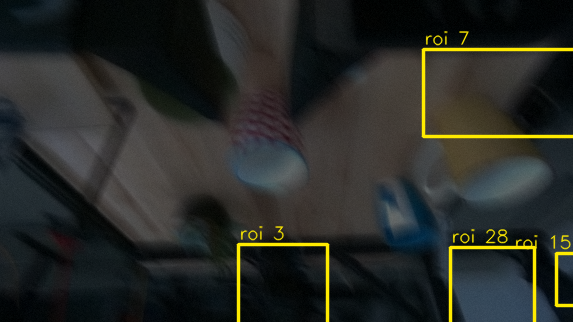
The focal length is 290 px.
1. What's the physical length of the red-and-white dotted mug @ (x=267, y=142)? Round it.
around 12 centimetres
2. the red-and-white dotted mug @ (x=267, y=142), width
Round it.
around 7 centimetres
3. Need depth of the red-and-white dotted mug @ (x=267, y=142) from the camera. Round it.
around 30 centimetres
